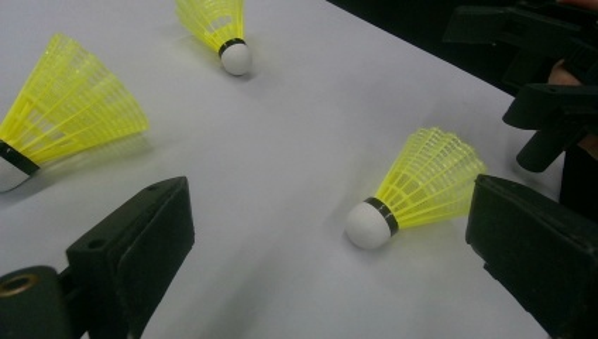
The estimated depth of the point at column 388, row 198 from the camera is 178 mm.
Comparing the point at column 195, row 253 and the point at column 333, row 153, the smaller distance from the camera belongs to the point at column 195, row 253.
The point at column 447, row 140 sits 181 mm from the camera.
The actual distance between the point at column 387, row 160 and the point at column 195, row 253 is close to 159 mm.
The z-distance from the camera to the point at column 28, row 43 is 238 mm.
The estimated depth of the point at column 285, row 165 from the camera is 215 mm.
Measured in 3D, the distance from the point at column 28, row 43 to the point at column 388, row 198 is 294 mm.
